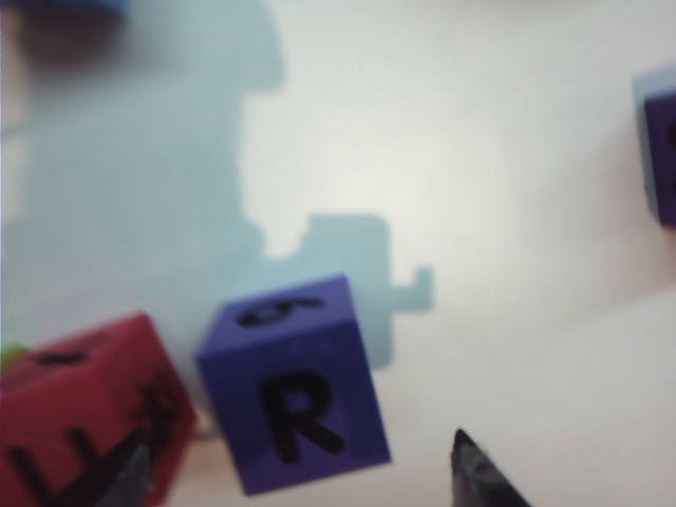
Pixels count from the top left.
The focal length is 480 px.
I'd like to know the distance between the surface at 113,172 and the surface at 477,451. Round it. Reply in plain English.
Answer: The vector from the surface at 113,172 to the surface at 477,451 has a length of 15 centimetres.
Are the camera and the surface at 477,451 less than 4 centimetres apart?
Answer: no
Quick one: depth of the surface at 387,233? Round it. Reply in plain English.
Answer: From the look of it, the surface at 387,233 is 19 centimetres from the camera.
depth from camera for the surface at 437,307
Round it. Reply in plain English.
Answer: The camera depth at the surface at 437,307 is 20 centimetres.
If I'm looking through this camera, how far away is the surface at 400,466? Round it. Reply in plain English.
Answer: The estimated depth of the surface at 400,466 from the camera is 22 centimetres.
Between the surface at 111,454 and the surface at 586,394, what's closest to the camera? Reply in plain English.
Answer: When the surface at 111,454 and the surface at 586,394 are compared by distance to the camera, the closer is the surface at 111,454.
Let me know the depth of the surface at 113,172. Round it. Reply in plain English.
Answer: The camera sees the surface at 113,172 at a depth of 18 centimetres.
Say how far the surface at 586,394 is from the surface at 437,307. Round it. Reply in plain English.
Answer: The distance of the surface at 586,394 from the surface at 437,307 is about 8 centimetres.
